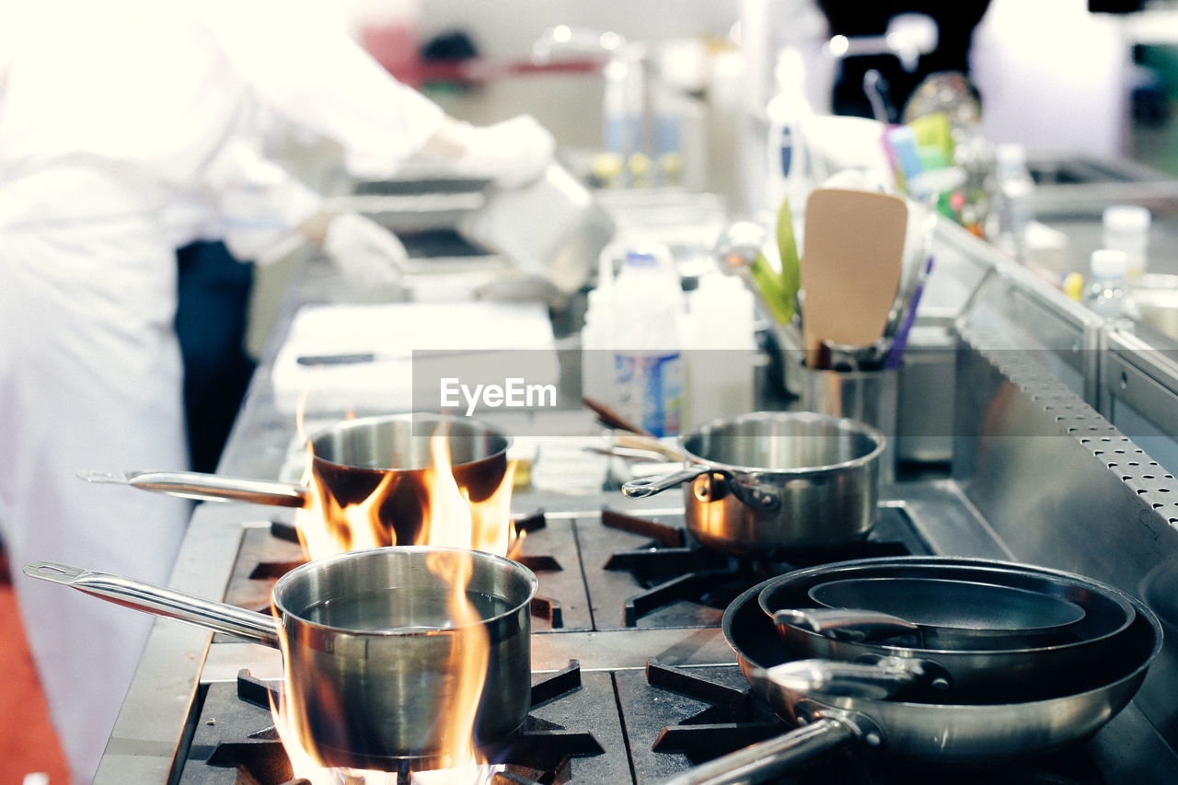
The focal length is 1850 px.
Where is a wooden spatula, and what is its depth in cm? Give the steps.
Location: (850, 267)
Edges: (815, 365), (862, 191)
Span in the image = √((862 − 815)² + (365 − 191)²) = 180 px
Actual span ≈ 18.4 cm
Distance from the camera = focal length × actual span / span in the image = 1850 × 18.4 / 180 = 189.1 cm
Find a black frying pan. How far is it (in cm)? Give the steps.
Location: (957, 663)
Edges: (758, 603), (1115, 641)
Span in the image = √((1115 − 758)² + (641 − 603)²) = 359 px
Actual span ≈ 27.3 cm
Distance from the camera = focal length × actual span / span in the image = 1850 × 27.3 / 359 = 140.7 cm
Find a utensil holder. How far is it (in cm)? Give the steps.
Location: (855, 402)
Edges: (798, 364), (895, 432)
Span in the image = √((895 − 798)² + (432 − 364)²) = 118 px
Actual span ≈ 12.5 cm
Distance from the camera = focal length × actual span / span in the image = 1850 × 12.5 / 118 = 196.0 cm
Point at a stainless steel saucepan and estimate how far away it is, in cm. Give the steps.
Location: (371, 645)
Edges: (25, 571), (530, 670)
Span in the image = √((530 − 25)² + (670 − 571)²) = 515 px
Actual span ≈ 39.1 cm
Distance from the camera = focal length × actual span / span in the image = 1850 × 39.1 / 515 = 140.5 cm
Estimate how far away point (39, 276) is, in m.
2.802
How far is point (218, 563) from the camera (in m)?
1.802
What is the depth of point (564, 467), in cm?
203.7
